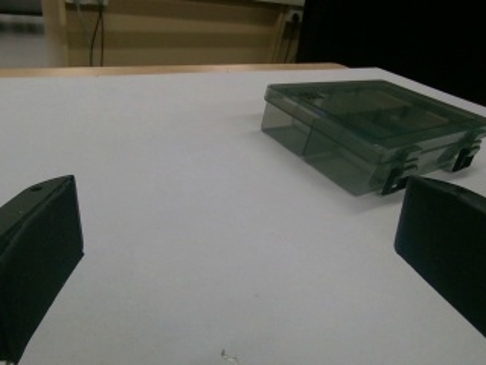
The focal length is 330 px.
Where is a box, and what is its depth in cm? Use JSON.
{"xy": [374, 133], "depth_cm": 26.2}
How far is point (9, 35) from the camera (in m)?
2.917
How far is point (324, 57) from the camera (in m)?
1.517
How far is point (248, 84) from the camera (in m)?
0.476
